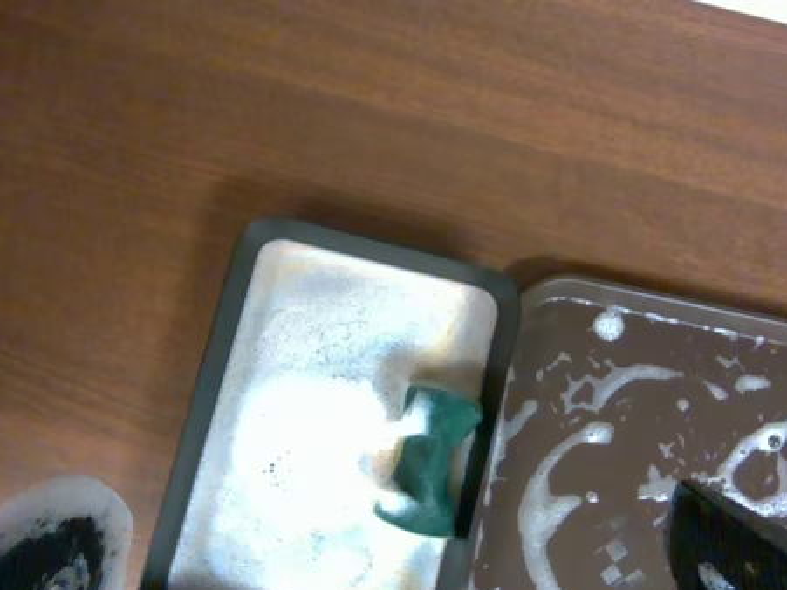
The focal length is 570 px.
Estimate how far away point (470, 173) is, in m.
0.416
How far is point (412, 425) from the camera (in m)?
0.363
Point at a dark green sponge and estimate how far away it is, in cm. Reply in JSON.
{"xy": [451, 411], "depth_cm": 35.9}
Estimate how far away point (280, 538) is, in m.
0.374
